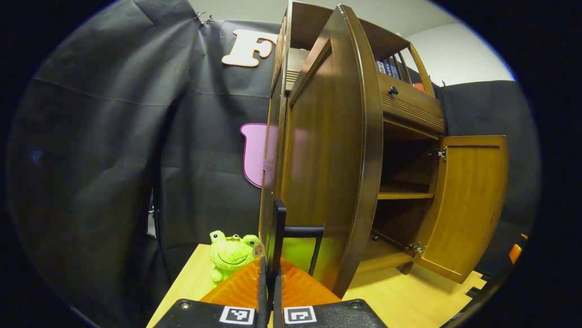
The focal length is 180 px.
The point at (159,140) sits 44.5 cm from the camera.
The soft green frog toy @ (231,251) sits 39.5 cm from the camera.
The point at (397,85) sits 40.4 cm from the camera.
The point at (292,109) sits 36.1 cm from the camera.
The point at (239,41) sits 69.1 cm from the camera.
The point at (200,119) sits 64.7 cm from the camera.
